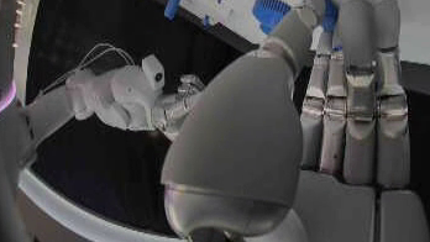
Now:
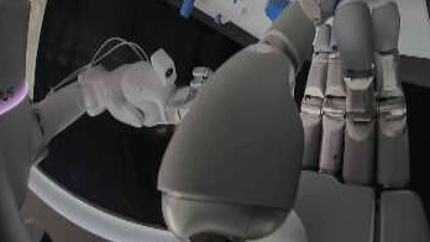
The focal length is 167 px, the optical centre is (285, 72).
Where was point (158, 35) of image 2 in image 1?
[149, 36]
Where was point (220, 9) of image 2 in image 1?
[207, 9]
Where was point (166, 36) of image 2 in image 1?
[156, 37]
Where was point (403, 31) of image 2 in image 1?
[405, 35]
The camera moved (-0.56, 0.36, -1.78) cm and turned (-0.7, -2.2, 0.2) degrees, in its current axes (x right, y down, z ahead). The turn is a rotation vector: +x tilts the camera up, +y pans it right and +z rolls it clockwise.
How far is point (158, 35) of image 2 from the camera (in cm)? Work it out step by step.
Match in image 1: (149, 36)
Lens distortion: too large to triangulate
Depth ≈ 81.7 cm
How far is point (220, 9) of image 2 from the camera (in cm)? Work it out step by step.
Match in image 1: (207, 9)
Lens distortion: too large to triangulate
Depth ≈ 26.8 cm
